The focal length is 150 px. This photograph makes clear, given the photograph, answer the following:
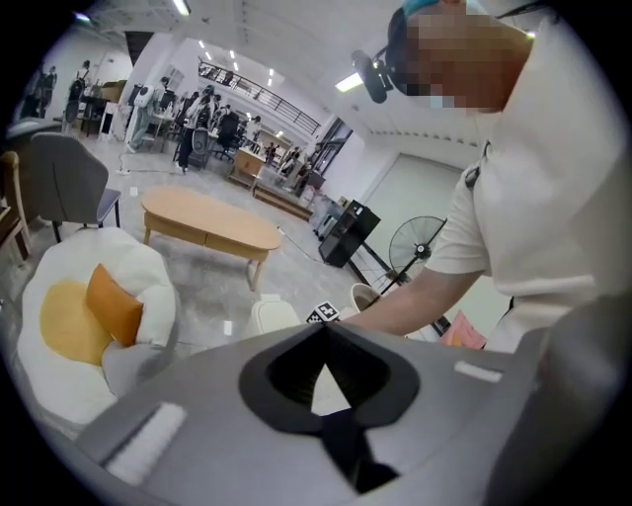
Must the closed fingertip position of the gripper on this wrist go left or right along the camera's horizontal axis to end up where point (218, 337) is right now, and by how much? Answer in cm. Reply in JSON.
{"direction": "left", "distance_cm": 59.3}

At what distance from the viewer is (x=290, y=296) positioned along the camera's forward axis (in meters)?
1.35

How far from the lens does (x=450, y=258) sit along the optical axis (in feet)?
0.83

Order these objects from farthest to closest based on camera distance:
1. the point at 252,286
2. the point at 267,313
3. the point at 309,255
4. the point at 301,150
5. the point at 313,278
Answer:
the point at 301,150 → the point at 309,255 → the point at 313,278 → the point at 252,286 → the point at 267,313

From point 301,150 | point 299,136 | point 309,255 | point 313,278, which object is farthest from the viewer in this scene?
point 299,136

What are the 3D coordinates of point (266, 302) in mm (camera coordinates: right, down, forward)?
(-244, 247, 664)

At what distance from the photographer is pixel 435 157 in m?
1.95

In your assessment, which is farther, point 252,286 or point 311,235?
point 311,235

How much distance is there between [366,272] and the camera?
8.312ft

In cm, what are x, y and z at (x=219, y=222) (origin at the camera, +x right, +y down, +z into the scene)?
(-62.6, -18.0, 84.6)

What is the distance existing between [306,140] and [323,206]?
198.89 inches

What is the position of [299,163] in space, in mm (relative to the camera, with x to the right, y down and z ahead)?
(-453, -2230, 3461)

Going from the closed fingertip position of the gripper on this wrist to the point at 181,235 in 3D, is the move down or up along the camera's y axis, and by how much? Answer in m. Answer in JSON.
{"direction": "up", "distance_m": 0.142}

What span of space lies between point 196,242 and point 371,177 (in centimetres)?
346.3

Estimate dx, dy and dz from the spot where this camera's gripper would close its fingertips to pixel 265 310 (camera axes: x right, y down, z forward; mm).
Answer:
(-245, 218, 516)

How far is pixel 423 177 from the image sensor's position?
7.496ft

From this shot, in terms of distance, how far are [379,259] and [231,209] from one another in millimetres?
2460

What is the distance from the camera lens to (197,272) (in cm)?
94.9

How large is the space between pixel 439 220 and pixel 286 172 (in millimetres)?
3704

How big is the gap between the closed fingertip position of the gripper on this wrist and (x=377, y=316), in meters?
0.30

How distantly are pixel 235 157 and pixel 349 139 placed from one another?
3.74 metres

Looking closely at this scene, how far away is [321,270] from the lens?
2.09 m

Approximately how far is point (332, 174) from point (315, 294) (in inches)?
163.25

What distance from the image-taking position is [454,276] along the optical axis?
247mm

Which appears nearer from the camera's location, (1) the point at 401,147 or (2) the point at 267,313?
(2) the point at 267,313

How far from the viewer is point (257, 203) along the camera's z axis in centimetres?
272.0
